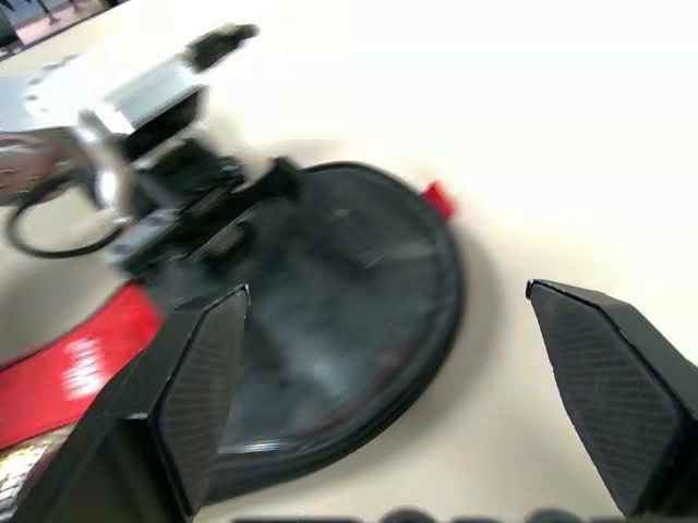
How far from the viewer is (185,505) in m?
0.067

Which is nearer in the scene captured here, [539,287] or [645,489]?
[645,489]

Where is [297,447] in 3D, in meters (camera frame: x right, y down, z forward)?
(-0.018, 0.071, 0.165)

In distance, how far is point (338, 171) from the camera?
0.790ft

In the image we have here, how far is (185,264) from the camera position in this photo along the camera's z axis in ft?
0.709

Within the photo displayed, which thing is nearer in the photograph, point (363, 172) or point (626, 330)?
point (626, 330)

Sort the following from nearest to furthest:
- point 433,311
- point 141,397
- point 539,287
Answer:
point 141,397 < point 539,287 < point 433,311

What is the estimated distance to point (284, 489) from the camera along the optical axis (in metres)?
0.166

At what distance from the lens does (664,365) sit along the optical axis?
0.064 meters

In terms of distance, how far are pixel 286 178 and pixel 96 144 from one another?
0.083 meters

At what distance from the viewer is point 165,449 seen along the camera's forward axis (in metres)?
0.061

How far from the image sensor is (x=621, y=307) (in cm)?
7.7

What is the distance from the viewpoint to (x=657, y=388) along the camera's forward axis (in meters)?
0.062

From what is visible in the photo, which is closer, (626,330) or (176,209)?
(626,330)

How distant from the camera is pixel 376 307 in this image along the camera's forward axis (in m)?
0.193

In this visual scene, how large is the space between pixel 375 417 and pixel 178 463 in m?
0.114

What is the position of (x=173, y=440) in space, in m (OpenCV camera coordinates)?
(-0.025, 0.026, 0.063)

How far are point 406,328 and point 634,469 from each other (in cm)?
11.9

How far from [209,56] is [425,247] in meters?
0.132

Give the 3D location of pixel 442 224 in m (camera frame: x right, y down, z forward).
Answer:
(0.048, -0.018, 0.210)

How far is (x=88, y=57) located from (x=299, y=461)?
184mm

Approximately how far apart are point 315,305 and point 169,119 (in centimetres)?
10.1

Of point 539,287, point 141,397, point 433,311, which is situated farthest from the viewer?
point 433,311
